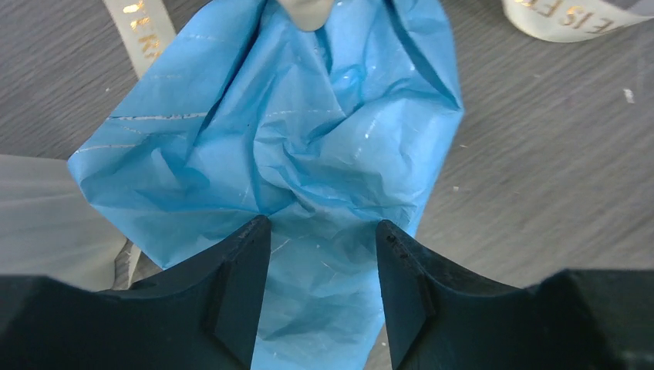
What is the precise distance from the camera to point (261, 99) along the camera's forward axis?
13.3cm

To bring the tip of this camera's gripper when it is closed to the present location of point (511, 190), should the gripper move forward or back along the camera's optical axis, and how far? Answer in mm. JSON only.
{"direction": "forward", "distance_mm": 32}

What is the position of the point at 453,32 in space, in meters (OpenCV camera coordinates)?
(0.069, -0.083, 0.178)

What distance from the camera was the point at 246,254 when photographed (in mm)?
107

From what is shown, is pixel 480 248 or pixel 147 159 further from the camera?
pixel 480 248

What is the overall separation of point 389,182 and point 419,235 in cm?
6.2

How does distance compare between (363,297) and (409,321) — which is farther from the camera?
(363,297)

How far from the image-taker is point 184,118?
0.124m

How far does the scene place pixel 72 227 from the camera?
139mm

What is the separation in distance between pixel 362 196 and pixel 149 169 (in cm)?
8.1

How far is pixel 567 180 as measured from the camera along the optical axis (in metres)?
0.183

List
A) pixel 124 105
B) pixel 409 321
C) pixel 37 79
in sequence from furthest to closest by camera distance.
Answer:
pixel 37 79
pixel 124 105
pixel 409 321

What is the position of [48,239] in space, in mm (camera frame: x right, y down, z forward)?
(-105, 20, 124)

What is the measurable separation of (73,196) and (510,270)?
8.70 inches

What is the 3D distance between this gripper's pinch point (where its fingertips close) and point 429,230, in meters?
0.066

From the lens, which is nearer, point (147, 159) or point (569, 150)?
point (147, 159)

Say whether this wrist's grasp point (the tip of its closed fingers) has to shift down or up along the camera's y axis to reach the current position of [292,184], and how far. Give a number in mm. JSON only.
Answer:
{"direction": "up", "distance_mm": 19}

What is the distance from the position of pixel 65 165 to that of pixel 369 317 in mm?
162

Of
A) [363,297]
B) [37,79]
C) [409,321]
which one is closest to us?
[409,321]

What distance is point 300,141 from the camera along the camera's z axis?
0.132 meters

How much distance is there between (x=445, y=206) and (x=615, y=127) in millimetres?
106

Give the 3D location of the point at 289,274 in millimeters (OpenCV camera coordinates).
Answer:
(-16, 37, 142)

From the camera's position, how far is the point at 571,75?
0.182m

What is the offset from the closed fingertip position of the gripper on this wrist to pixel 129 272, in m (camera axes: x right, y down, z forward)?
(-0.100, 0.027, 0.023)

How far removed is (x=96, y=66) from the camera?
170 mm

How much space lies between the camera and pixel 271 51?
128 millimetres

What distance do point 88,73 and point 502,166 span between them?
0.735 ft
